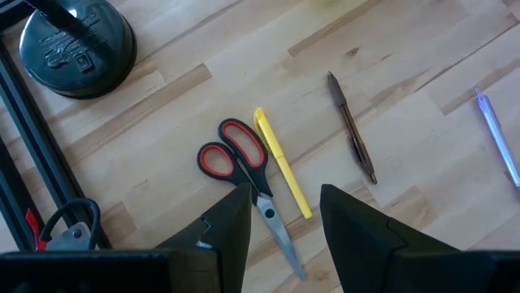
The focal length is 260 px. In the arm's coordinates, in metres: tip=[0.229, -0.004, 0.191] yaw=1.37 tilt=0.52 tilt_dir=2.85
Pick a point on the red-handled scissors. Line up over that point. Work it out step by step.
Red-handled scissors: pixel (257, 174)
Spot straight below the gripper: (262, 194)
Error right in the picture ≈ -0.007 m
Error up in the picture ≈ 0.022 m
Picture right, in the arm's axes = (cos(yaw), sin(yaw)) = (cos(1.37), sin(1.37)) = (0.199, 0.980)
Picture up, in the arm's axes = (-sin(yaw), cos(yaw)) = (-0.980, 0.199)
Move = error right · picture right + error up · picture up = -0.007 · (0.199, 0.980) + 0.022 · (-0.980, 0.199) = (-0.023, -0.002) m
Goal = tip + move = (0.229, -0.004) + (-0.023, -0.002) = (0.206, -0.006) m
Length of the move = √((-0.023)² + (-0.002)²) = 0.023 m
Lined up before moving (within 0.02 m)? 0.023 ≥ 0.02, so no
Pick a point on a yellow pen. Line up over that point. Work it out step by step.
Yellow pen: pixel (289, 175)
Spot straight below the gripper: (262, 194)
Error right in the picture ≈ 0.029 m
Error up in the picture ≈ 0.021 m
Picture right, in the arm's axes = (cos(yaw), sin(yaw)) = (cos(1.37), sin(1.37)) = (0.199, 0.980)
Picture up, in the arm's axes = (-sin(yaw), cos(yaw)) = (-0.980, 0.199)
Move = error right · picture right + error up · picture up = 0.029 · (0.199, 0.980) + 0.021 · (-0.980, 0.199) = (-0.015, 0.033) m
Goal = tip + move = (0.229, -0.004) + (-0.015, 0.033) = (0.214, 0.029) m
Length of the move = √((-0.015)² + 0.033²) = 0.036 m
Lined up before moving (within 0.02 m)? 0.036 ≥ 0.02, so no
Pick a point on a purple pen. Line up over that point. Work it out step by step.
Purple pen: pixel (497, 140)
Spot straight below the gripper: (262, 194)
Error right in the picture ≈ 0.271 m
Error up in the picture ≈ 0.060 m
Picture right, in the arm's axes = (cos(yaw), sin(yaw)) = (cos(1.37), sin(1.37)) = (0.199, 0.980)
Picture up, in the arm's axes = (-sin(yaw), cos(yaw)) = (-0.980, 0.199)
Move = error right · picture right + error up · picture up = 0.271 · (0.199, 0.980) + 0.060 · (-0.980, 0.199) = (-0.005, 0.278) m
Goal = tip + move = (0.229, -0.004) + (-0.005, 0.278) = (0.224, 0.274) m
Length of the move = √((-0.005)² + 0.278²) = 0.278 m
Lined up before moving (within 0.02 m)? 0.278 ≥ 0.02, so no
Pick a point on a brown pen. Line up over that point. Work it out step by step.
Brown pen: pixel (353, 129)
Spot straight below the gripper: (262, 194)
Error right in the picture ≈ 0.105 m
Error up in the picture ≈ 0.074 m
Picture right, in the arm's axes = (cos(yaw), sin(yaw)) = (cos(1.37), sin(1.37)) = (0.199, 0.980)
Picture up, in the arm's axes = (-sin(yaw), cos(yaw)) = (-0.980, 0.199)
Move = error right · picture right + error up · picture up = 0.105 · (0.199, 0.980) + 0.074 · (-0.980, 0.199) = (-0.052, 0.118) m
Goal = tip + move = (0.229, -0.004) + (-0.052, 0.118) = (0.177, 0.114) m
Length of the move = √((-0.052)² + 0.118²) = 0.129 m
Lined up before moving (within 0.02 m)? 0.129 ≥ 0.02, so no
